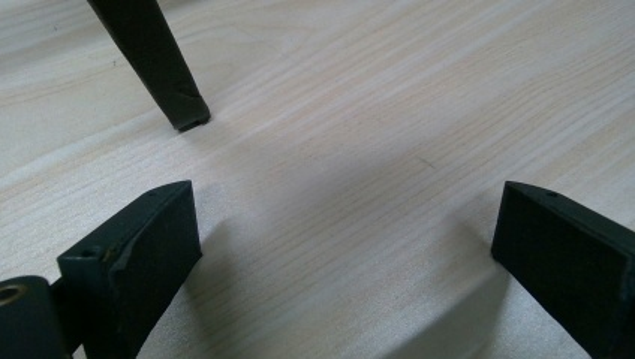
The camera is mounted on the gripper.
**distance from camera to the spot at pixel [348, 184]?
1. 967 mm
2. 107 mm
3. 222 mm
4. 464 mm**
2. 107 mm

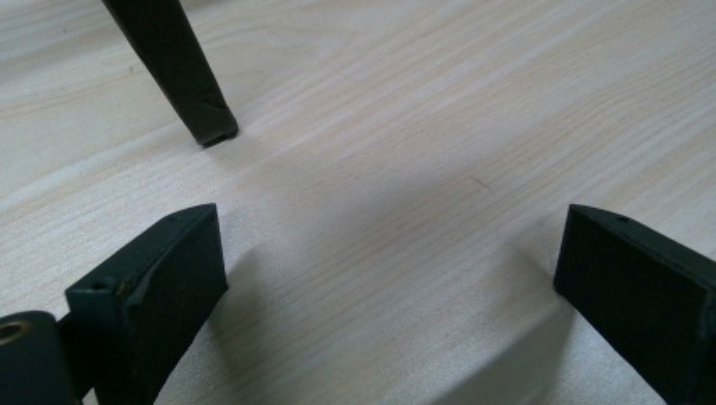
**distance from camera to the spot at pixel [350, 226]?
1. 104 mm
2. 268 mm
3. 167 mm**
1. 104 mm

